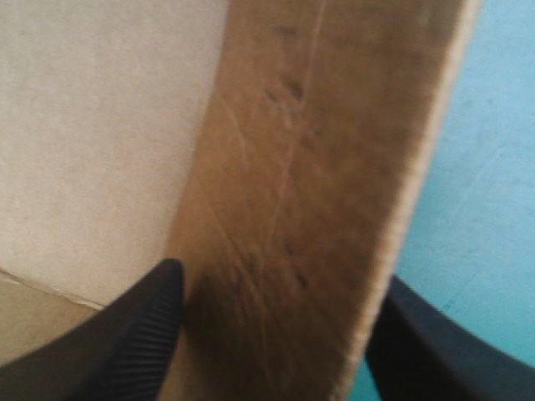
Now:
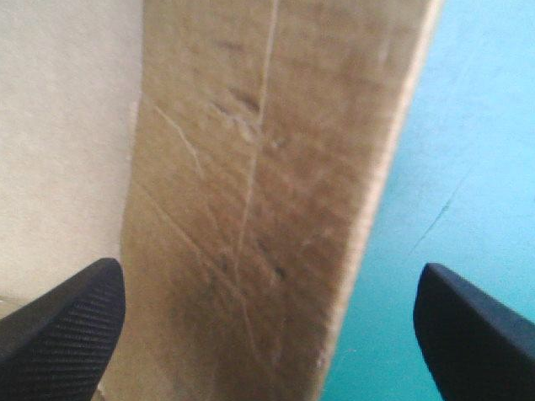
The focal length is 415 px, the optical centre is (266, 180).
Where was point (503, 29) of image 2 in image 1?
[522, 139]
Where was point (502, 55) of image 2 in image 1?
[519, 163]
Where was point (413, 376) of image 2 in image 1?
out of view
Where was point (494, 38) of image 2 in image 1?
[513, 146]
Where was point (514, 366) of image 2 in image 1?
on the gripper
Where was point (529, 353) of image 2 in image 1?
on the gripper
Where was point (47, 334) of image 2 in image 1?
on the gripper
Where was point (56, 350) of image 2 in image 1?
on the gripper
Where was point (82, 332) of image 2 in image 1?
on the gripper
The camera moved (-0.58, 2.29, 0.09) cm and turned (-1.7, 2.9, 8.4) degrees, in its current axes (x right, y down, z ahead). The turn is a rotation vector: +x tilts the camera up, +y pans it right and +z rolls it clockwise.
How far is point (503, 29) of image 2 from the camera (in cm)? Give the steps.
Match in image 1: (522, 139)
Lens distortion: small
Without the rotation = (522, 139) rotated by (1.7, -2.9, -8.4) degrees = (486, 93)
Disparity in y = 93 − 29 = 64 px
Pixels from centre = 93 − 180 = -87 px
Depth = (focal length × move down − pixels from centre × move ahead) / disparity = (415 × 2.29 − (-87) × 0.09) / 64 = (950.35 − (-7.83)) / 64 = 958.18 / 64 = 15.0 cm
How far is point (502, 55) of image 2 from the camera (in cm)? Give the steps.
Match in image 1: (519, 163)
Lens distortion: small
Without the rotation = (519, 163) rotated by (1.7, -2.9, -8.4) degrees = (486, 117)
Disparity in y = 117 − 55 = 62 px
Pixels from centre = 117 − 180 = -63 px
Depth = (focal length × move down − pixels from centre × move ahead) / disparity = (415 × 2.29 − (-63) × 0.09) / 62 = (950.35 − (-5.67)) / 62 = 956.02 / 62 = 15.4 cm
